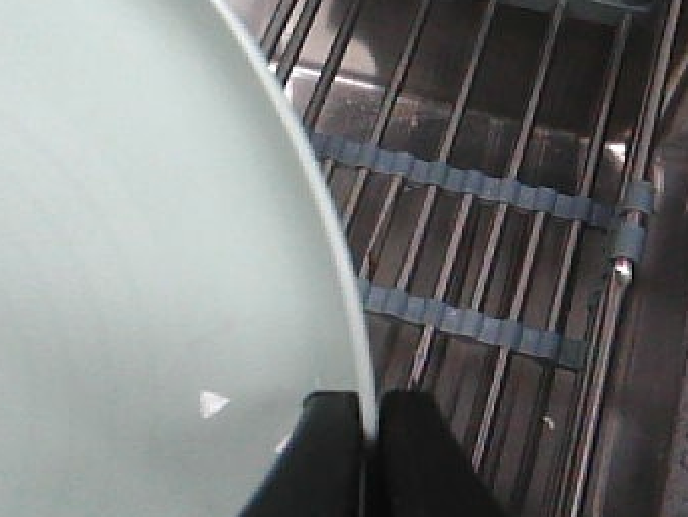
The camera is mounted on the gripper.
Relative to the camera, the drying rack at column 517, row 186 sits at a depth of 18 inches.
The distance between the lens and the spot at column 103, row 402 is 6 inches.
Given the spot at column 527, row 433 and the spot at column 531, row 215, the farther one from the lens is the spot at column 531, row 215.
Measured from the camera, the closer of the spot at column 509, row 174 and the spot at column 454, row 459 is the spot at column 454, row 459.
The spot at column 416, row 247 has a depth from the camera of 17 inches.
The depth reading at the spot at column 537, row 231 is 18 inches.
